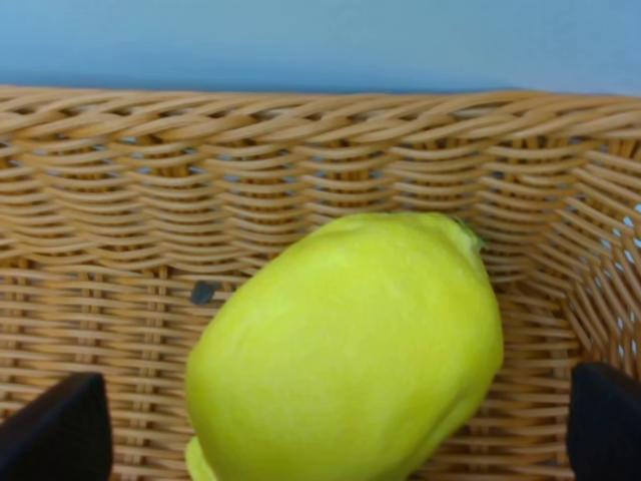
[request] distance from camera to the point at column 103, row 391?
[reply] around 11.8 cm
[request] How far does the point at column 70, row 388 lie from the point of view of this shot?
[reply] around 10.8 cm
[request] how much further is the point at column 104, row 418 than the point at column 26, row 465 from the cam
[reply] around 2.8 cm
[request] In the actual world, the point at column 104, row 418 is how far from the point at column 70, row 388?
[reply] around 1.3 cm
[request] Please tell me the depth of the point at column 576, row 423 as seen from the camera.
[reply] around 11.6 cm
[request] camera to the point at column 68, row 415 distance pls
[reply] around 10.2 cm
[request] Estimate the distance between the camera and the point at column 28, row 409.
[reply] around 10.0 cm
